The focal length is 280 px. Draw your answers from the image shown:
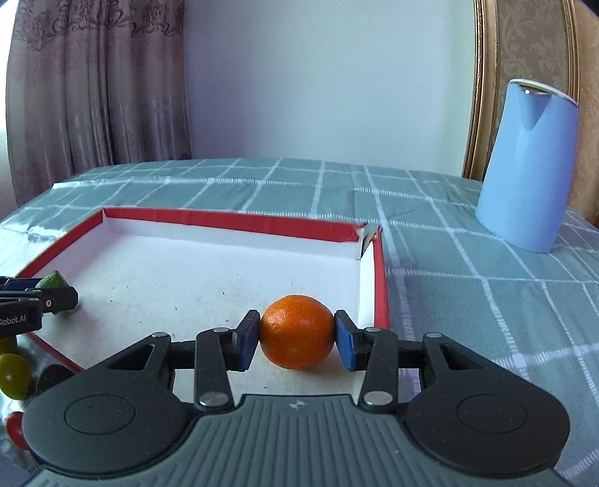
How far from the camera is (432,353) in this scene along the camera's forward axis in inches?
2.95

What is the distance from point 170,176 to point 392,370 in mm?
521

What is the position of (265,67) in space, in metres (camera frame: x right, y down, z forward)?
(-0.129, -0.732, 0.951)

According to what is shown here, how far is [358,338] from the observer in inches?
3.82

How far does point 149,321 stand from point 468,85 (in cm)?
105.4

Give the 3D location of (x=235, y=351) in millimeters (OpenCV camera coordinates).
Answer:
(-22, 35, 91)

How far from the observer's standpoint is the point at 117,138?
0.868 m

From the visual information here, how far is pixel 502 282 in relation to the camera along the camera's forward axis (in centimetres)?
23.1

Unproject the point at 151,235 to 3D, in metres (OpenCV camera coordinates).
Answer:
(-0.167, -0.016, 0.288)

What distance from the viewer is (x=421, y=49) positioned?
706mm

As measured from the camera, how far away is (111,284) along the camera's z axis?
218 mm

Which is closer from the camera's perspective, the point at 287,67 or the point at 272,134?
the point at 287,67

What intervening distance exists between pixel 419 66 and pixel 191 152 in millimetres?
1105

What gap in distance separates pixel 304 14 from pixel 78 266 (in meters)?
1.094

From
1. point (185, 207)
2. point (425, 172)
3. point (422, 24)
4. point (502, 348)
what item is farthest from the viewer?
point (422, 24)

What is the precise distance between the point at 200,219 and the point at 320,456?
0.867 feet

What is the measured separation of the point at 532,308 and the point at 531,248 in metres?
0.146

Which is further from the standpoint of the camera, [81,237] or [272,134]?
[272,134]

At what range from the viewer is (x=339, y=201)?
1.258 ft

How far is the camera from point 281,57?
90.8cm

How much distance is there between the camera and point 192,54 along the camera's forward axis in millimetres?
1005

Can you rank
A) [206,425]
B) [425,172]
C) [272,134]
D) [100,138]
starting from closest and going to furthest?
[206,425], [425,172], [100,138], [272,134]
